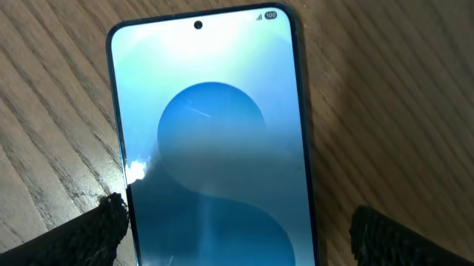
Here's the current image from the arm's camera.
1. Sideways, where's the phone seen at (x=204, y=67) compared to the fingertips?
Left 13mm.
2. Along the gripper's forward direction, how far do the fingertips have left to the phone?
30mm.
